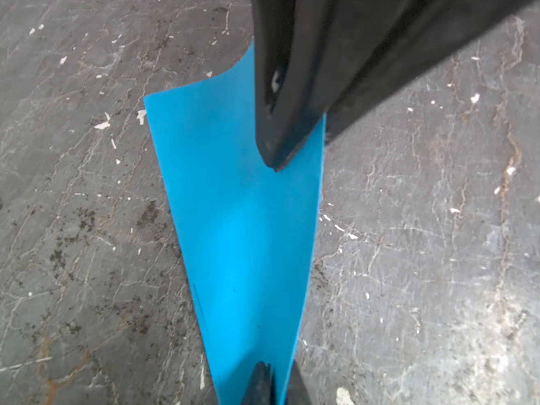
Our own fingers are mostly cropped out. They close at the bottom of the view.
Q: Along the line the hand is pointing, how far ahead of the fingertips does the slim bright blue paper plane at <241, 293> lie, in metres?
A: 0.026
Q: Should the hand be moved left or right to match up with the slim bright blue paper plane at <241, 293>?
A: left
